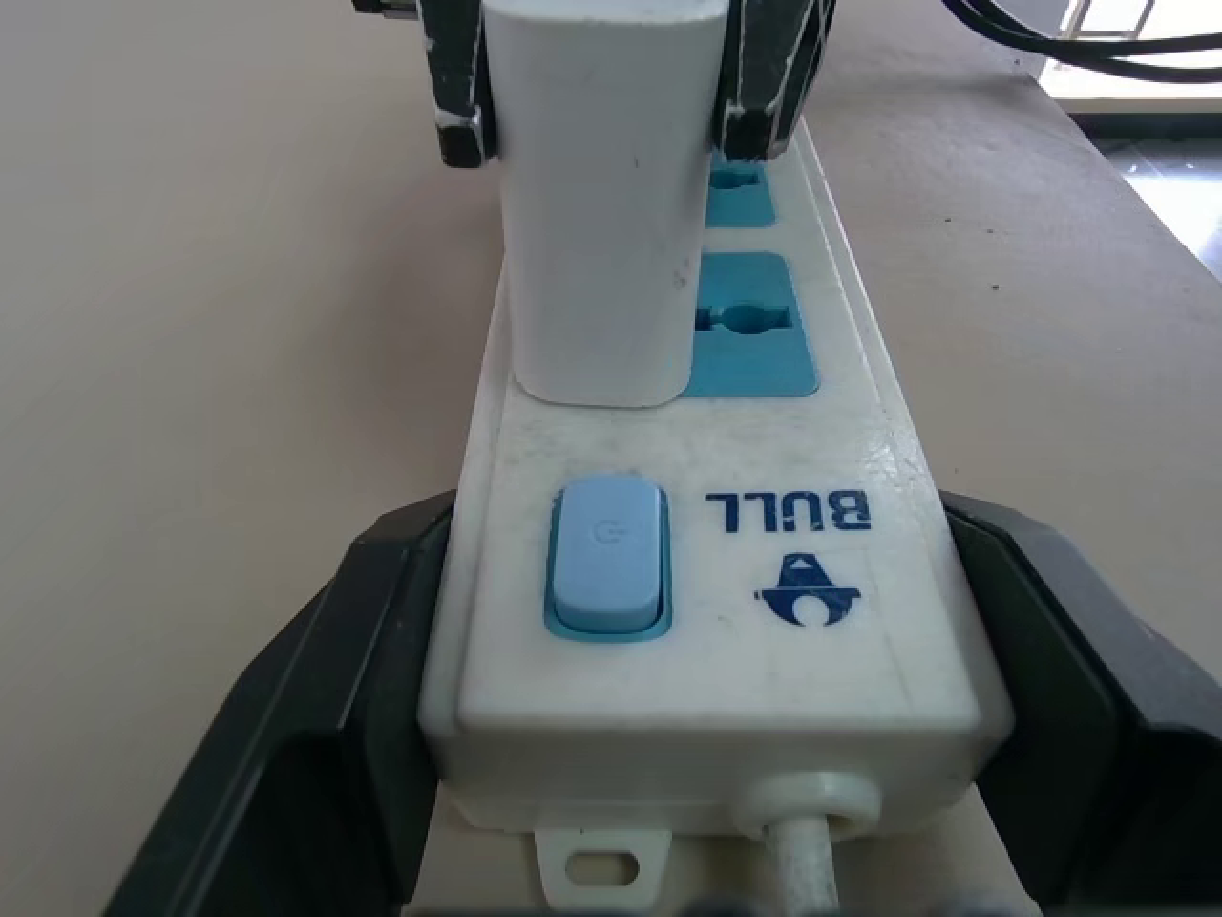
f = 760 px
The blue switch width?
0.012 m
